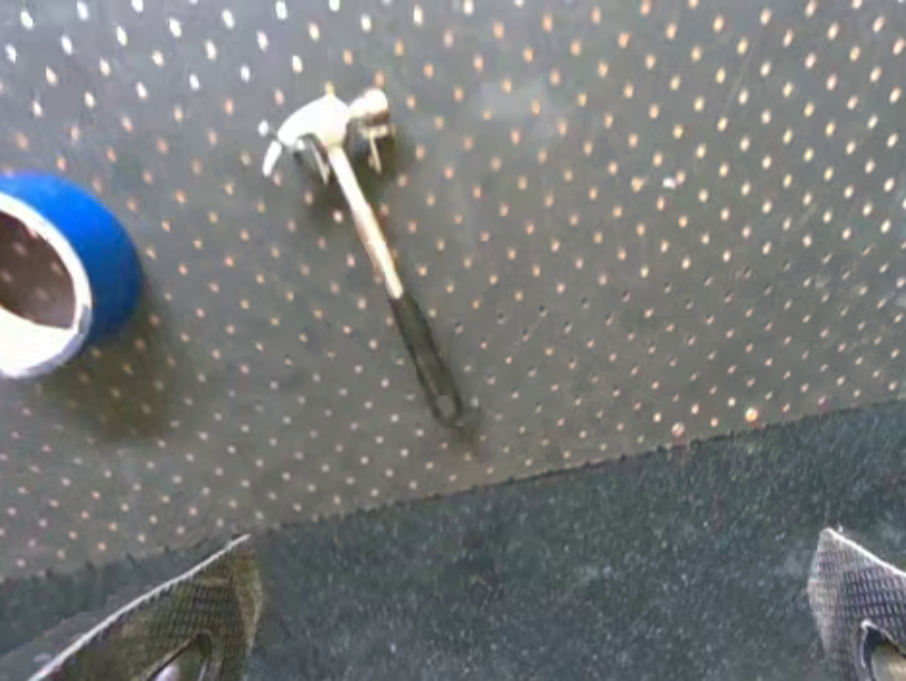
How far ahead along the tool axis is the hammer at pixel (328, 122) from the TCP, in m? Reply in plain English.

To be level with the hammer at pixel (328, 122), the gripper must still advance 0.266 m.

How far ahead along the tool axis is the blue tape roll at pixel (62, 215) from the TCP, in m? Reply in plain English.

To be level with the blue tape roll at pixel (62, 215), the gripper must still advance 0.216 m.

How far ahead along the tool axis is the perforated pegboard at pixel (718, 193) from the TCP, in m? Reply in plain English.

To be level with the perforated pegboard at pixel (718, 193), the gripper must still advance 0.291 m.

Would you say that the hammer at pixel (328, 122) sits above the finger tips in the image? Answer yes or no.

Yes.

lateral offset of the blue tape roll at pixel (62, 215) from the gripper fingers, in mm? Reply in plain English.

Measured left/right from the fingertips, the blue tape roll at pixel (62, 215) sits 230 mm to the left.

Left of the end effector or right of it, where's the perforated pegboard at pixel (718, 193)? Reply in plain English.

To center on the perforated pegboard at pixel (718, 193), the arm must translate right.

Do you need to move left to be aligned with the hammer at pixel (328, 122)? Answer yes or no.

yes

